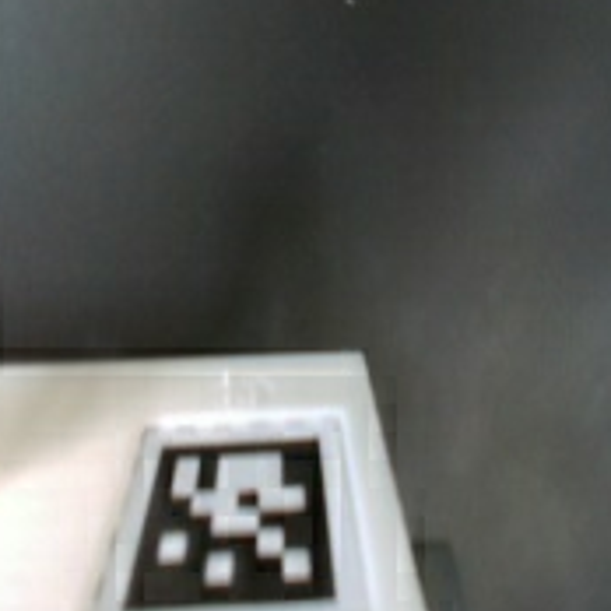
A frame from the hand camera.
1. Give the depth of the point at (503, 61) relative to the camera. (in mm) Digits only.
114
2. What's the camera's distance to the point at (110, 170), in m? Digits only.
0.113
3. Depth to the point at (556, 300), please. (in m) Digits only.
0.124
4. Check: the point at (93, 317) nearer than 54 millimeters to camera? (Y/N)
N
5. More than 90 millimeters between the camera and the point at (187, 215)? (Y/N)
Y
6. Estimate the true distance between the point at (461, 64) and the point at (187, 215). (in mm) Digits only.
59
